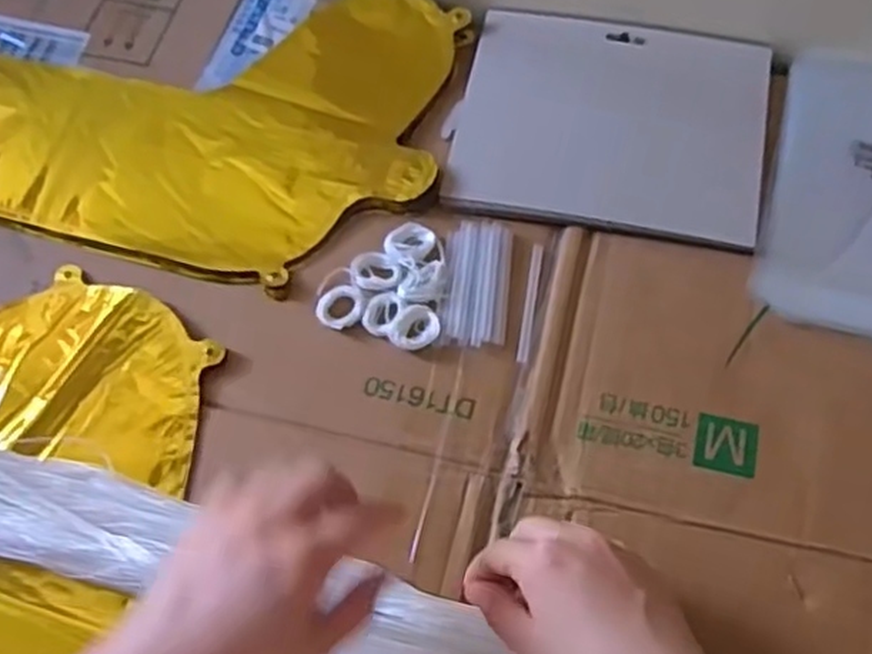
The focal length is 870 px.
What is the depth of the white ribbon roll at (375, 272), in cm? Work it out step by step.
Endpoints: (348, 272), (402, 272)
Real size ≈ 3.2 cm
Size in pixels = 402 − 348 = 54 px
Distance = focal length × real size / size in pixels = 870 × 3.2 / 54 = 51.6 cm
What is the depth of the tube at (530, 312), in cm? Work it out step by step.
Endpoints: (539, 244), (522, 365)
Real size ≈ 7.1 cm
Size in pixels = √((539 − 522)² + (365 − 244)²) = 122 px
Distance = focal length × real size / size in pixels = 870 × 7.1 / 122 = 50.6 cm
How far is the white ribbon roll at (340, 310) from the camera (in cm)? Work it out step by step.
Endpoints: (315, 307), (365, 306)
Real size ≈ 2.9 cm
Size in pixels = √((365 − 315)² + (307 − 306)²) = 50 px
Distance = focal length × real size / size in pixels = 870 × 2.9 / 50 = 50.5 cm
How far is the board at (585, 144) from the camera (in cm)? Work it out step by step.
Endpoints: (457, 106), (765, 154)
Real size ≈ 19.9 cm
Size in pixels = √((765 − 457)² + (154 − 106)²) = 312 px
Distance = focal length × real size / size in pixels = 870 × 19.9 / 312 = 55.5 cm
